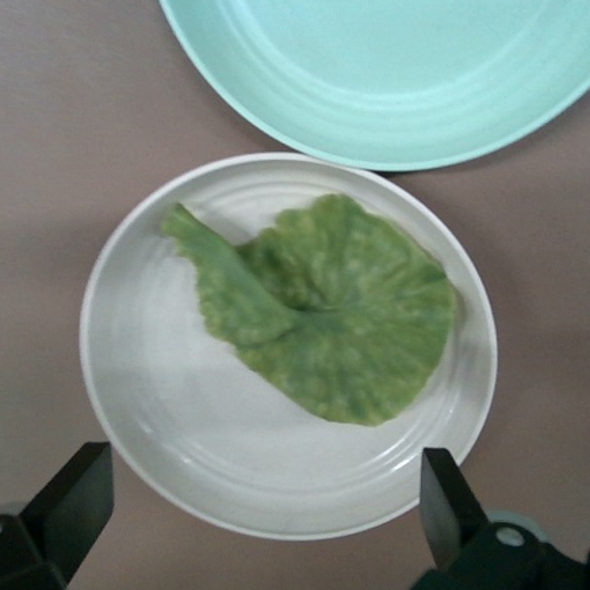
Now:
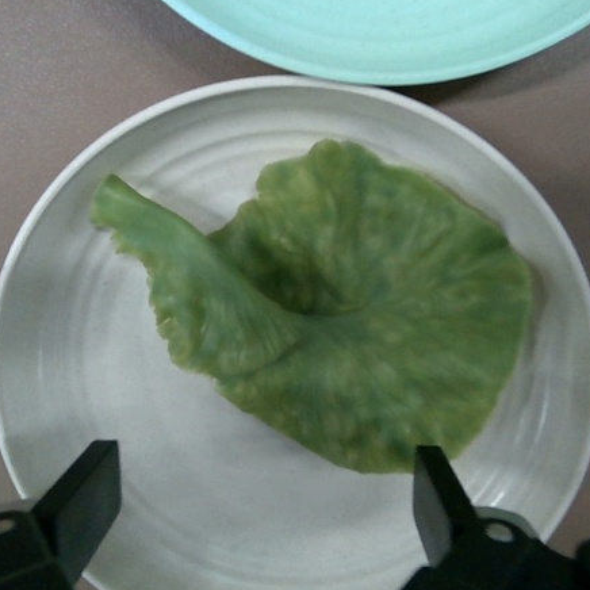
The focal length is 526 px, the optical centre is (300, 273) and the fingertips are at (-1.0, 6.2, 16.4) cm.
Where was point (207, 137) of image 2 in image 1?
[245, 181]
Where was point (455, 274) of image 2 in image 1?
[406, 293]
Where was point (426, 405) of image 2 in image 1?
[378, 379]
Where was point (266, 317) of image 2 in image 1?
[272, 309]
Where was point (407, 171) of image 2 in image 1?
[381, 219]
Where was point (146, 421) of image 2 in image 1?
[183, 367]
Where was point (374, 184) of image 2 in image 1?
[357, 224]
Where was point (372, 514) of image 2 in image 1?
[334, 450]
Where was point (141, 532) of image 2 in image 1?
[172, 445]
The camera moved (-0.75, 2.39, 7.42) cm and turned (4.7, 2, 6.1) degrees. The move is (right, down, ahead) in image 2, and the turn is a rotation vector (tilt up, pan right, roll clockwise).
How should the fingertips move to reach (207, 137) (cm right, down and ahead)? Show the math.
Match in image 1: (245, 181)
Lens distortion: small
With the camera's turn undone = (245, 181) rotated by (-4.7, -2, -6.1) degrees = (220, 232)
Shift in y = 232 - 137 = 95 px
Pixels from centre = 232 - 273 = -41 px
Depth = (focal length * move down - pixels from centre * move ahead) / shift = (526 * 2.39 - (-41) * 7.42) / 95 = (1257.14 - (-304.22)) / 95 = 1561.36 / 95 = 16.4 cm
Right of the camera = (x - centre x) * depth / focal length = (207 - 300) * 16.4 / 526 = -2.9 cm
Down from the camera = (y - centre y) * depth / focal length = (137 - 273) * 16.4 / 526 = -4.2 cm
From the fingertips = (right, down, depth) - fingertips = (-2.9, -4.2, 16.4) - (-1.0, 6.2, 16.4) = (-1.9, -10.4, 0.0) cm
Between the fingers? no
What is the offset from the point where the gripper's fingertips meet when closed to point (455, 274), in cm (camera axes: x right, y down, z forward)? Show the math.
Match in image 1: (406, 293)
Lens distortion: small
With the camera's turn undone = (406, 293) rotated by (-4.7, -2, -6.1) degrees = (391, 326)
Shift in x = 391 - 455 = -64 px
Pixels from centre = 391 - 300 = 91 px
Depth = (focal length * move right - pixels from centre * move ahead) / shift = (526 * (-0.75) - 91 * 7.42) / (-64) = (-394.5 - 675.22) / (-64) = -1069.72 / (-64) = 16.7 cm
Right of the camera = (x - centre x) * depth / focal length = (455 - 300) * 16.7 / 526 = 4.9 cm
Down from the camera = (y - centre y) * depth / focal length = (274 - 273) * 16.7 / 526 = 0.0 cm
From the fingertips = (right, down, depth) - fingertips = (4.9, 0.0, 16.7) - (-1.0, 6.2, 16.4) = (5.9, -6.2, 0.3) cm
Between the fingers? no
